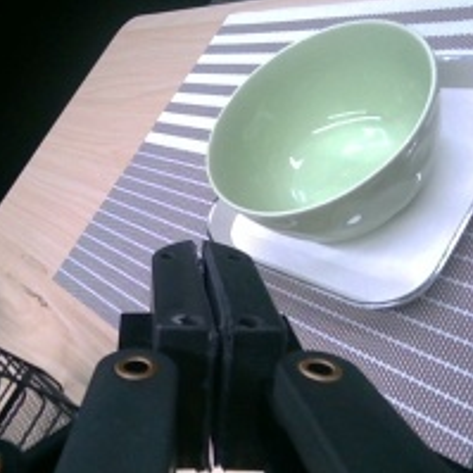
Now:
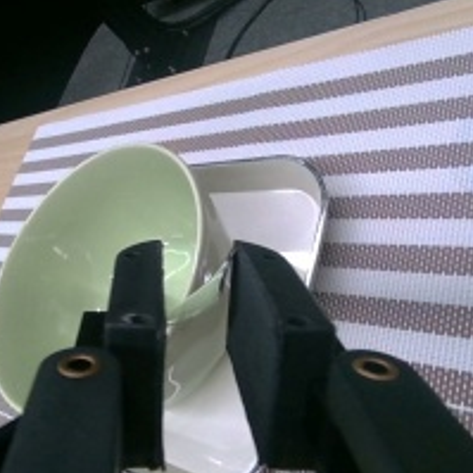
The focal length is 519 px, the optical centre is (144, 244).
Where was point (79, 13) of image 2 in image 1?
out of view
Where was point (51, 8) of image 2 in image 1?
out of view
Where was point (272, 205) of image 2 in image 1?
[472, 102]
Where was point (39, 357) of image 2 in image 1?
[242, 184]
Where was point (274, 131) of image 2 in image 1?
out of view
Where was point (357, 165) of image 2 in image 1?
out of view
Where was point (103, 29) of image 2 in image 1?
out of view
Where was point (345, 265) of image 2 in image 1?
out of view
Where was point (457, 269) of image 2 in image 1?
out of view
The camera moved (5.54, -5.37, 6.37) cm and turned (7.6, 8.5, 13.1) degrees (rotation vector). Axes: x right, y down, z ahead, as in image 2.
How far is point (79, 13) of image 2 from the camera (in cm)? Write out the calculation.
In image 1: out of view, so can't triangulate
Depth by eye ≈ 153.5 cm
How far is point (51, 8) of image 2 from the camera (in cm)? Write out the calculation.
In image 1: out of view, so can't triangulate
Depth by eye ≈ 145.6 cm
